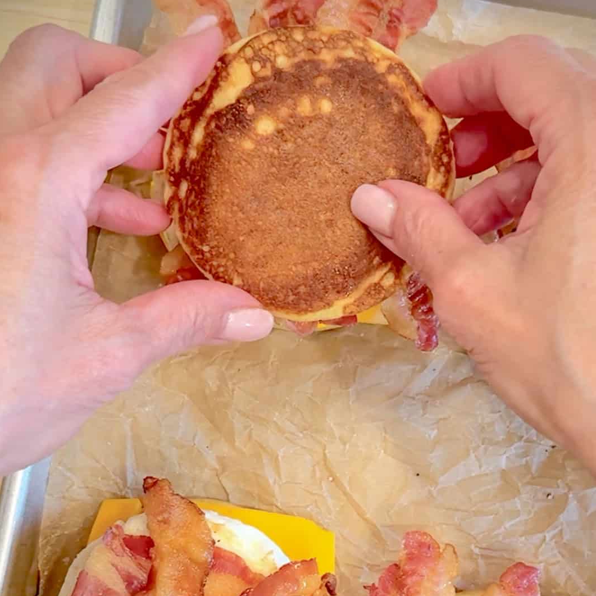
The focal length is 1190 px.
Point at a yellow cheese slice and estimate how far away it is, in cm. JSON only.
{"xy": [290, 544], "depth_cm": 47.0}
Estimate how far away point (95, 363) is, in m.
0.37
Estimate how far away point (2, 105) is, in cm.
38.4
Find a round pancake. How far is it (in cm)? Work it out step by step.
Location: (299, 167)
Endpoints: (245, 289), (356, 35)
Span in the image = sqrt((356 - 245)^2 + (289 - 35)^2) = 277 px
Physical span: about 9.5 cm
Depth = focal length * physical span / span in the image = 1190 * 9.5 / 277 = 40.8 cm
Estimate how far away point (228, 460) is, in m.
0.48
